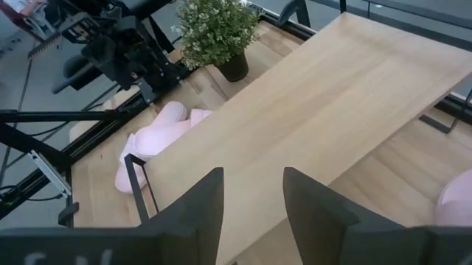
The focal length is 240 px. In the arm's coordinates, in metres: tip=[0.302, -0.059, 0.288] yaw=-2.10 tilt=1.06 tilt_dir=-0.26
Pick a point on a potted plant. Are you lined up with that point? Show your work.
Potted plant: at (218, 21)
Where the gripper would land if it went straight down: (317, 244)
Error right in the image: about -0.100 m
Error up in the image: about 0.404 m
Image right, in the arm's axes = (cos(yaw), sin(yaw)) = (cos(-2.10), sin(-2.10)) = (-0.505, -0.863)
Image up, in the arm's axes = (-sin(yaw), cos(yaw)) = (0.863, -0.505)
Move = error right * image right + error up * image up = -0.100 * (-0.505, -0.863) + 0.404 * (0.863, -0.505) = (0.399, -0.118) m
New position = tip + move = (0.302, -0.059) + (0.399, -0.118) = (0.701, -0.177) m
Length of the move = sqrt(0.399^2 + (-0.118)^2) = 0.416 m
Lined up (within 0.02 m)? 0.416 >= 0.02, so no
